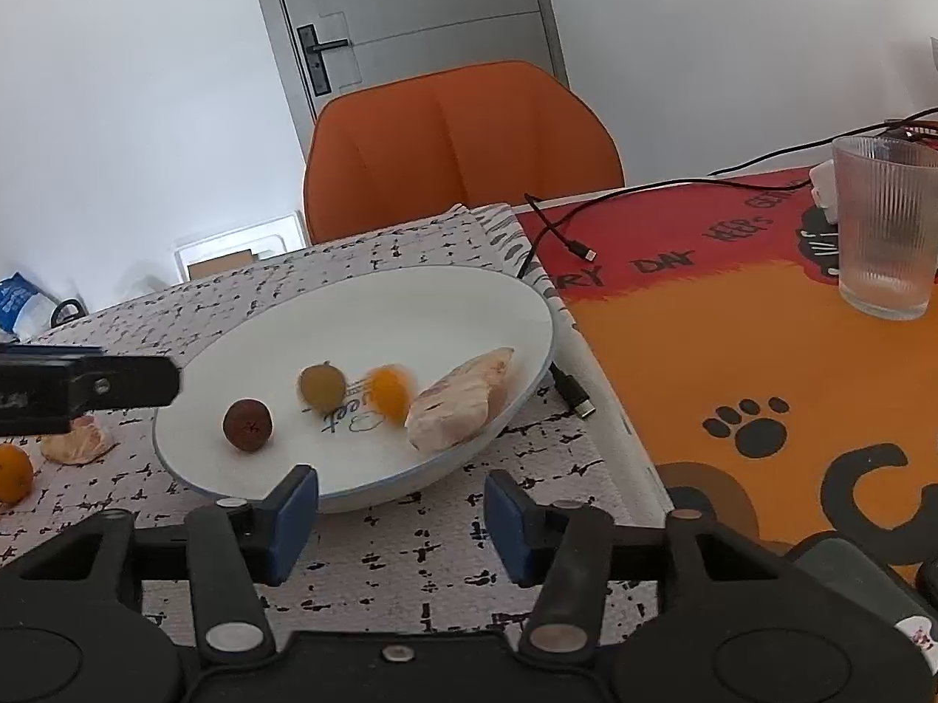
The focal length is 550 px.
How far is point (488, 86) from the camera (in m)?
0.80
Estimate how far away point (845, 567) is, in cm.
11.6
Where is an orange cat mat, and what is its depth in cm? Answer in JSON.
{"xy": [752, 362], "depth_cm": 25.0}
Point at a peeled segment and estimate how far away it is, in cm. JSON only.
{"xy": [78, 445], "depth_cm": 31.4}
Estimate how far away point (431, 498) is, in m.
0.22
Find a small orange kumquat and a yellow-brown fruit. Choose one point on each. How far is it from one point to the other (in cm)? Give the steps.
Small orange kumquat: at (388, 392), depth ≈ 26.5 cm
Yellow-brown fruit: at (322, 385), depth ≈ 28.7 cm
Gap across the image ≈ 3.5 cm
Depth gap = 28.7 − 26.5 = 2.2 cm
Straight-line distance = √(gap across the image² + depth gap²) = √(3.5² + 2.2²) = 4.1 cm
